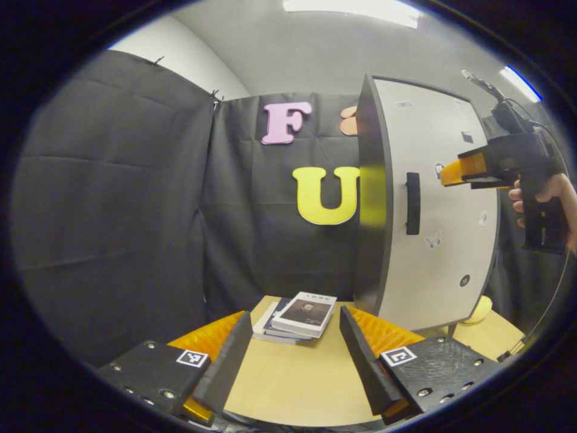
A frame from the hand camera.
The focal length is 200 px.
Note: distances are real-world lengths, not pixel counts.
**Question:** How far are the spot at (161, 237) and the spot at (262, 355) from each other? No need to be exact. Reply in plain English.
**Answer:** About 0.71 m apart.

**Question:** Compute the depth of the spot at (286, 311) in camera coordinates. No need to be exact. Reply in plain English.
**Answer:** Estimated at 0.63 m.

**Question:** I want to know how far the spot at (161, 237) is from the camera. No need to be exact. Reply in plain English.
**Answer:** Roughly 0.75 m from the viewpoint.

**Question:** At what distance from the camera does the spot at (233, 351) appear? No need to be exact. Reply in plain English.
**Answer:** Its depth is about 0.09 m.

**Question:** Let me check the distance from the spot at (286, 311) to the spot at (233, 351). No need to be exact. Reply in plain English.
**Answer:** Roughly 0.62 m in a straight line.

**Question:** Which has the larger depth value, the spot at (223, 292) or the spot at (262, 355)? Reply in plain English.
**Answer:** The spot at (223, 292), it's more distant.

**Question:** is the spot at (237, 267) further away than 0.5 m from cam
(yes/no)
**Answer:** Yes

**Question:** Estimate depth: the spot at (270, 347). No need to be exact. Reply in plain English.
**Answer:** Looks like 0.54 m.

